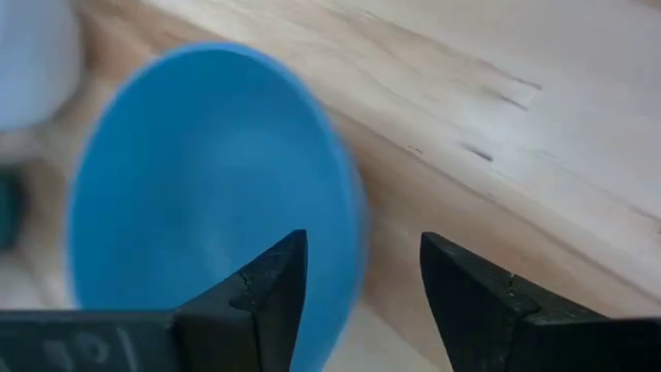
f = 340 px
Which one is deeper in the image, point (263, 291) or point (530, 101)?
point (530, 101)
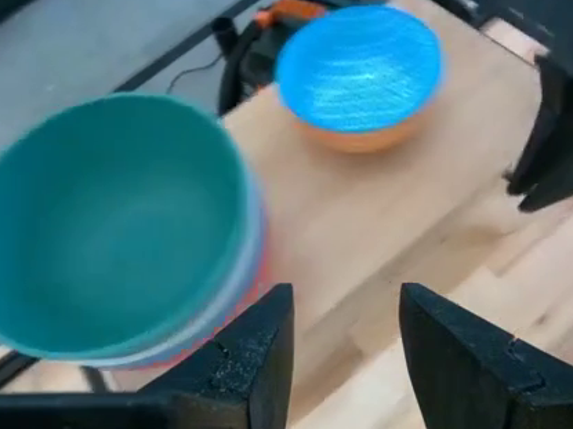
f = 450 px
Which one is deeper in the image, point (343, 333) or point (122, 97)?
point (343, 333)
